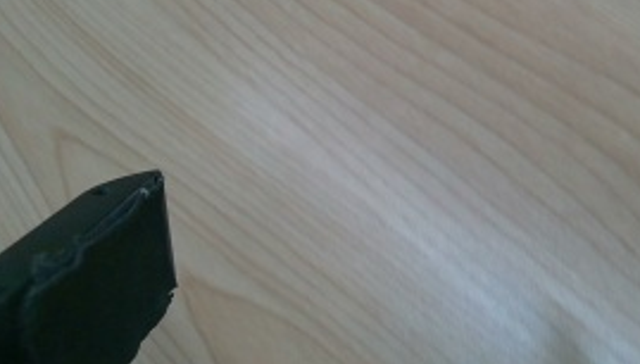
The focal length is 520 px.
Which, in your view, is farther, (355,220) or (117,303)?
(355,220)

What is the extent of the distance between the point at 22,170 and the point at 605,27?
199 mm

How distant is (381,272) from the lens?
0.463ft

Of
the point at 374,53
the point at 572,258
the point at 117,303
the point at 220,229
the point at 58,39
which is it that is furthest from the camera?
the point at 58,39

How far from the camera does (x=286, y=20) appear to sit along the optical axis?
0.189m

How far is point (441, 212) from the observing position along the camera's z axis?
14.6cm

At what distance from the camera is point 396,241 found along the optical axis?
14.4cm

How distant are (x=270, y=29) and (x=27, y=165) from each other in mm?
91

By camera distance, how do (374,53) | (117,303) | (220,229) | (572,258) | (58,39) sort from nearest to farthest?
(117,303) < (572,258) < (220,229) < (374,53) < (58,39)

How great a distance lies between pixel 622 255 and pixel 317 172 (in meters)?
0.089

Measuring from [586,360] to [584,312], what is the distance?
0.012 m

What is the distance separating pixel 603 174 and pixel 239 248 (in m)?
0.107

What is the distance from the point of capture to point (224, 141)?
16.9 centimetres

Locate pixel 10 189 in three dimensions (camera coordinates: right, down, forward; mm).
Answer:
(-96, 2, 173)

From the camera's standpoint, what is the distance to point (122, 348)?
0.078 m

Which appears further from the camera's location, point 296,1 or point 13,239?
point 296,1

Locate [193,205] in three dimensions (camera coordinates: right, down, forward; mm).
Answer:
(-37, 7, 160)

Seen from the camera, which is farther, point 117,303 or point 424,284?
point 424,284

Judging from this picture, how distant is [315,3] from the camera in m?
0.190

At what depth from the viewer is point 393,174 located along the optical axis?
0.503ft

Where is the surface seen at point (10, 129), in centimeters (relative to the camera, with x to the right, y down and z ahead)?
(-10.3, -1.8, 18.4)

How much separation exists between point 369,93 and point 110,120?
0.286ft

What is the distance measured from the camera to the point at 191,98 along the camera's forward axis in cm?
17.9
